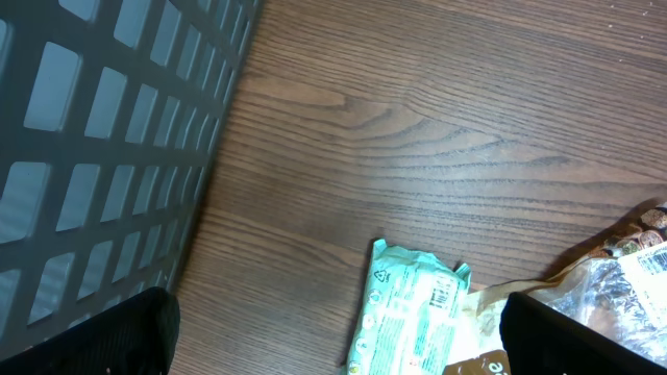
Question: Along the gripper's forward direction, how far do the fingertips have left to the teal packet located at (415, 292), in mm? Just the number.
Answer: 126

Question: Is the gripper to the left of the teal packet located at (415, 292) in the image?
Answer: Yes.

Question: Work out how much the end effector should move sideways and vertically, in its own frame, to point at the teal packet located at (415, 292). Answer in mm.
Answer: 62 right and 112 down

